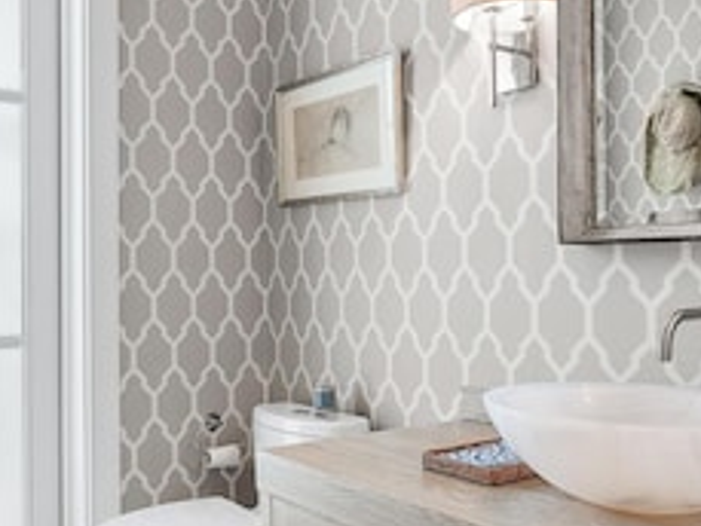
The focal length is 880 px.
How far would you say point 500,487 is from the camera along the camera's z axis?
4.42 feet

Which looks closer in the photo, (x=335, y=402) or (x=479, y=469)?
(x=479, y=469)

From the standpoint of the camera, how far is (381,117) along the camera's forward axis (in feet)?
7.34

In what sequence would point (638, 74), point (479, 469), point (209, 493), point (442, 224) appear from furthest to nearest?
1. point (209, 493)
2. point (442, 224)
3. point (638, 74)
4. point (479, 469)

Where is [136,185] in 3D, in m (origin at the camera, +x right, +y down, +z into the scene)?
(-0.60, -0.22, 2.40)

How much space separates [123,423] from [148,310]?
0.32 m

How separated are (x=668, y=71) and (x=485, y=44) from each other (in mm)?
458

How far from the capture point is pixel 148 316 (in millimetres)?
2424

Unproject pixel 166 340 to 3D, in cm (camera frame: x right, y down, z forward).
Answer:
(-53, 22, 246)

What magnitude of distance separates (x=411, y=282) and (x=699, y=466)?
1.15m

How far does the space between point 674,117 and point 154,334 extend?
1464 mm

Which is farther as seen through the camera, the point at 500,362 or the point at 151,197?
the point at 151,197

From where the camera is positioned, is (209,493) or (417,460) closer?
(417,460)

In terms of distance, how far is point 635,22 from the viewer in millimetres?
1696

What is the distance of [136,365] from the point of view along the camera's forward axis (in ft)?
7.86

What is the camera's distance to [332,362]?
7.99 feet

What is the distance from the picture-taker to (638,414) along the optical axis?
57.4 inches

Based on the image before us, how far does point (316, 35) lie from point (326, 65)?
4.1 inches

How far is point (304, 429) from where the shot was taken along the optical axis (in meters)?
2.24

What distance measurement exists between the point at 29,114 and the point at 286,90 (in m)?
0.73

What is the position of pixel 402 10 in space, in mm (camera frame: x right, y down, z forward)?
(119, -628, 2218)

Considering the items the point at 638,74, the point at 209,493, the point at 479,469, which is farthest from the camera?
the point at 209,493

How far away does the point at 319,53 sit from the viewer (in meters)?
2.48
